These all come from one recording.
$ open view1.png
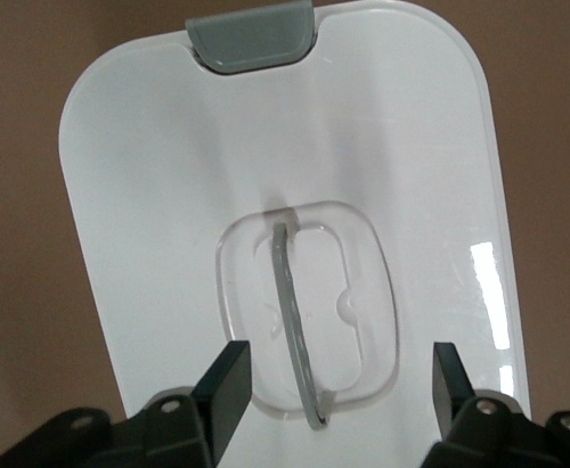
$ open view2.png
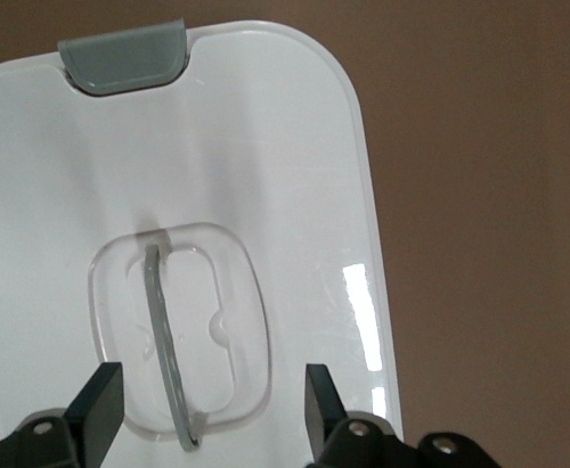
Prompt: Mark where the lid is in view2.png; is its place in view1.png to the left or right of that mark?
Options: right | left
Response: right

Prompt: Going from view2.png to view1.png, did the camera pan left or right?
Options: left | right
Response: left

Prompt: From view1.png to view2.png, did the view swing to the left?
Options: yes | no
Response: no

